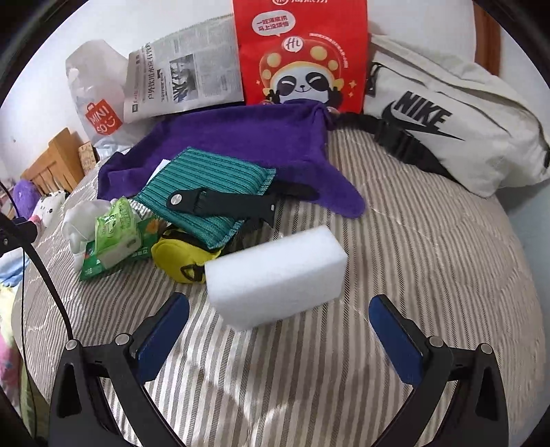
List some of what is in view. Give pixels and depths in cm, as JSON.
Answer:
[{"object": "white sponge block", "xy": [275, 275], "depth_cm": 10.9}, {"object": "black clip", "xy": [223, 203], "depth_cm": 16.0}]

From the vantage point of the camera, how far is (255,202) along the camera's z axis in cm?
16.2

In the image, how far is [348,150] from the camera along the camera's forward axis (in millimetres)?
282

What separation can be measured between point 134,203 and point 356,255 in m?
0.29

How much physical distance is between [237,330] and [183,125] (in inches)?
15.99

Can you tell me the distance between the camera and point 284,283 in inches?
4.31

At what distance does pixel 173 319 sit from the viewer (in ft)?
0.28

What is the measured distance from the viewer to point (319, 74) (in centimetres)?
28.5

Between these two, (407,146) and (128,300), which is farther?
(407,146)

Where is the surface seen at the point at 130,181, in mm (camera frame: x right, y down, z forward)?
(-207, -72, 234)

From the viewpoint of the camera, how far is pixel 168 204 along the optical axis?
15.9 cm

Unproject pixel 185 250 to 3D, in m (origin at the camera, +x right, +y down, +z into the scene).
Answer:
(-0.069, 0.013, 0.145)

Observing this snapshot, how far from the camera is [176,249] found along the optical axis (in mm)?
146

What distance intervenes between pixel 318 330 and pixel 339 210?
0.11 m

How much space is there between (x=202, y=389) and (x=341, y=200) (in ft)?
0.65

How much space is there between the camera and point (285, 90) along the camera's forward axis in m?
0.32

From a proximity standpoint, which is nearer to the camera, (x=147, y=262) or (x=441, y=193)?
(x=147, y=262)

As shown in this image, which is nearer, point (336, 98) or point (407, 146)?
point (407, 146)
